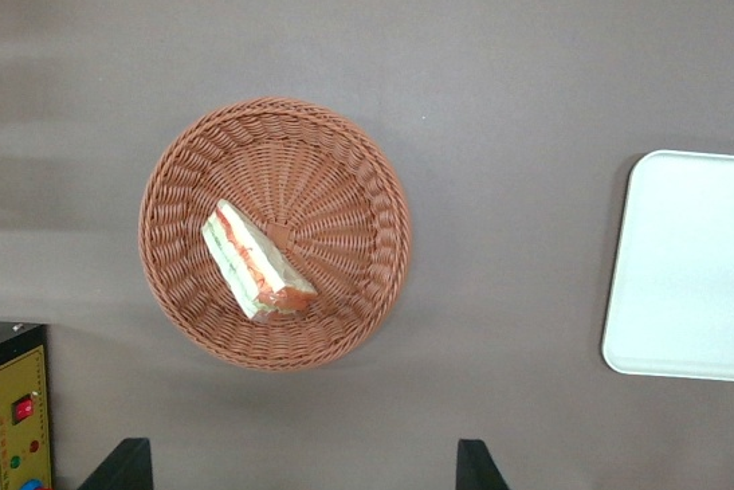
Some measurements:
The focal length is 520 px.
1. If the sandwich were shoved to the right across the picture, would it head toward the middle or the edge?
the middle
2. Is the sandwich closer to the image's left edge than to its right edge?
yes
